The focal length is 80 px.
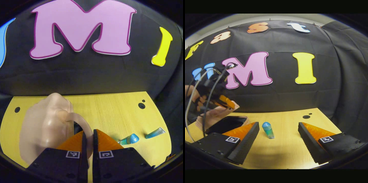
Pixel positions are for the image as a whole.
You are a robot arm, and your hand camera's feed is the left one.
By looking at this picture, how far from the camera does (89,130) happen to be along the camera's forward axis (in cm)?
11.7

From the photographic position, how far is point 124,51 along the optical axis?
262mm

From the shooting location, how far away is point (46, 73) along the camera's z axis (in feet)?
0.977

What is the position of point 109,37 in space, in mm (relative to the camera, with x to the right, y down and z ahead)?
(58, -200, 208)

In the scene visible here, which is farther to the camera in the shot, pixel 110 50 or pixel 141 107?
pixel 141 107

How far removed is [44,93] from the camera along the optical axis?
0.458 m

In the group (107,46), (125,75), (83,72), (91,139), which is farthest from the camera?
(125,75)

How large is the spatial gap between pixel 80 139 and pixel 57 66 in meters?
0.285

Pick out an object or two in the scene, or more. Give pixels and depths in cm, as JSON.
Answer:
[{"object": "yellow wooden table", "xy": [110, 112], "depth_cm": 45.4}, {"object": "small blue-capped bottle", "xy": [130, 139], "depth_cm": 20.7}, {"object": "pale pink suitcase lid", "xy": [42, 129], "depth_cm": 11.0}, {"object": "blue tube", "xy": [154, 133], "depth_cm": 24.0}]

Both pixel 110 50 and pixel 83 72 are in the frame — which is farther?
pixel 83 72

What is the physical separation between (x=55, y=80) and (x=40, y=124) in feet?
0.900

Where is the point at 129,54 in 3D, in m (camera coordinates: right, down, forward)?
(0.153, -0.171, 0.277)

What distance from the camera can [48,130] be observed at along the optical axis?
115mm

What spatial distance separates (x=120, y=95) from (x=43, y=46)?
54.3 cm

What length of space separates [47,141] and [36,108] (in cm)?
8.5

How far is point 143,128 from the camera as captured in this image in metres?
0.358

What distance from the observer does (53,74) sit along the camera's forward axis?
31.4 cm

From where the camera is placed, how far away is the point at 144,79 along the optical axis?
1.417 feet
